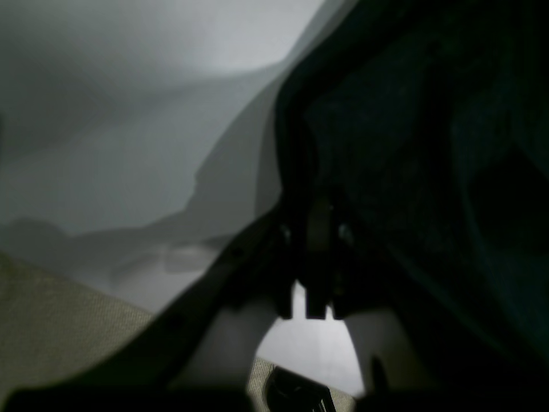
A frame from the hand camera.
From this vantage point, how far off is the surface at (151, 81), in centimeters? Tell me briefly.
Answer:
Looking through the camera, the surface at (151, 81) is about 10.5 centimeters away.
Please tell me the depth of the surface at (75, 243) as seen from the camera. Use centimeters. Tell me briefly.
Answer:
Along the camera's viewing axis, the surface at (75, 243) is 11.0 centimeters out.
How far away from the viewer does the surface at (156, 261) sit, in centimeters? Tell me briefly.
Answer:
From the viewpoint of this photo, the surface at (156, 261) is 11.7 centimeters away.
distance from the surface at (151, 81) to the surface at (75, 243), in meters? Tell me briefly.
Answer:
Taking depth into account, the surface at (151, 81) and the surface at (75, 243) are 0.059 meters apart.
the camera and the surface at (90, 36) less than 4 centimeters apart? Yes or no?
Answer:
no
